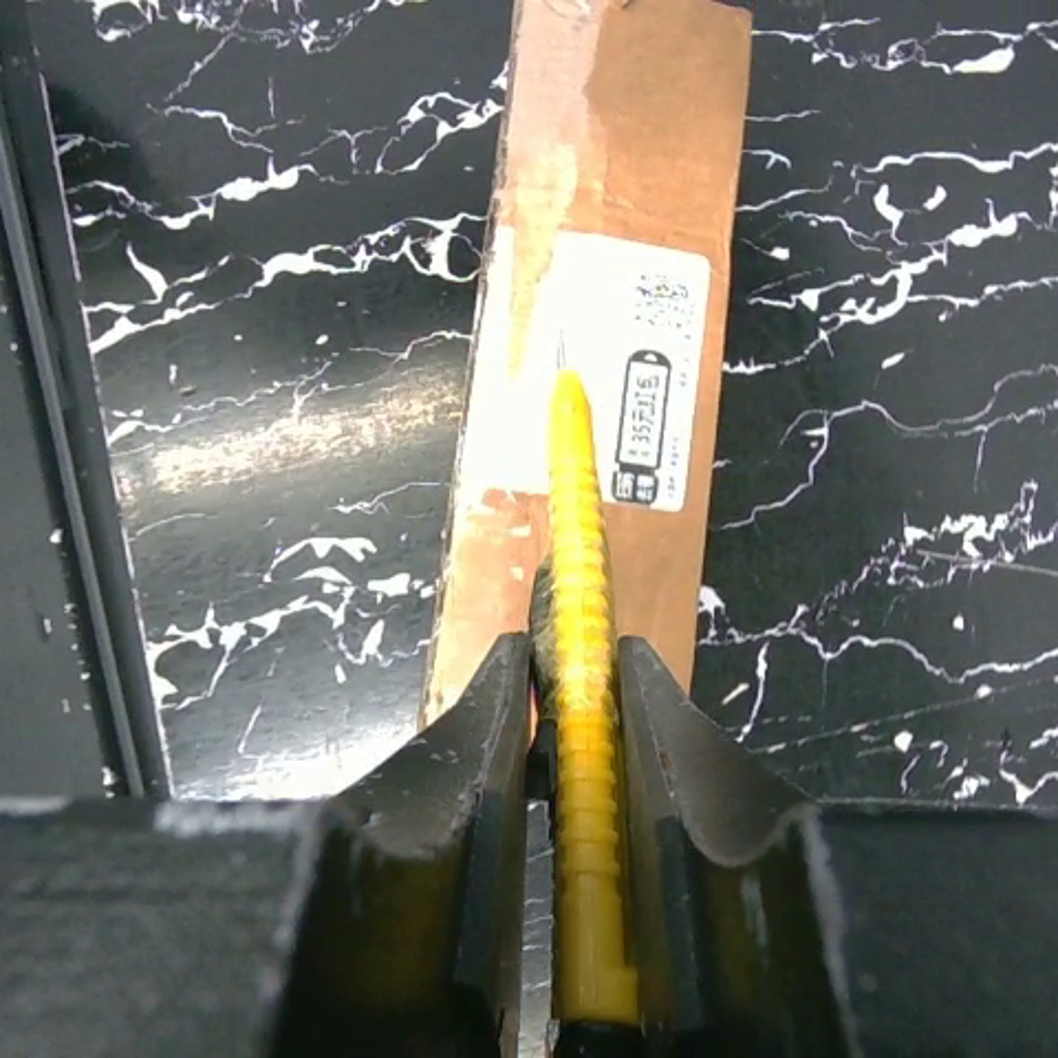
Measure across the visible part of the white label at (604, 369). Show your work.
Physical size ≈ 6.3 cm
Endpoints: (479, 354), (698, 381)
Apparent size = √((698 - 479)² + (381 - 354)²) = 221 px
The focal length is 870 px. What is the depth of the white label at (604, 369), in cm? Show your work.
Depth = focal length · physical size / apparent size = 870 · 6.3 / 221 = 24.8 cm
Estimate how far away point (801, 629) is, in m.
0.318
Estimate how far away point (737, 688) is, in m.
0.314
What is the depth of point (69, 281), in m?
0.312
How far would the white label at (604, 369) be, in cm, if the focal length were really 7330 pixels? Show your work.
Depth = focal length · physical size / apparent size = 7330 · 6.3 / 221 = 209.0 cm
